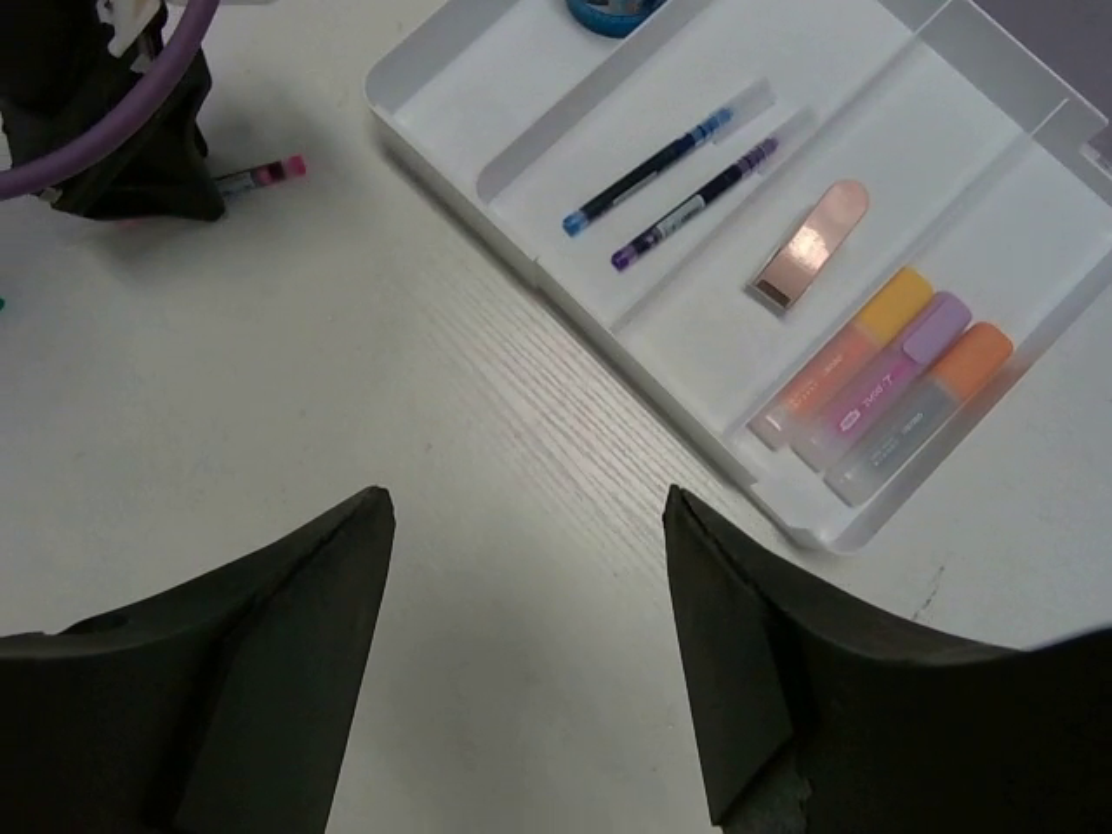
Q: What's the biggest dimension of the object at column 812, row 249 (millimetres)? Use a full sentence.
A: The longest visible dimension of the object at column 812, row 249 is 70 mm.
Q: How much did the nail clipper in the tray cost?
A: Can't tell from the photo.
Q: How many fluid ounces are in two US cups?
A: 16 fluid ounces.
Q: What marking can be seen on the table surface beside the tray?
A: There is a patch of thin parallel lines, like grooves or wood grain.
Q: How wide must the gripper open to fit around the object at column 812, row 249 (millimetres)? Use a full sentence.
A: The estimated width of the object at column 812, row 249 is 21 mm.
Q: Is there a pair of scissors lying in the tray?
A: No, there isn't.
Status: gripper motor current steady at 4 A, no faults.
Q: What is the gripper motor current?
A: The gripper motor current is 4 A.
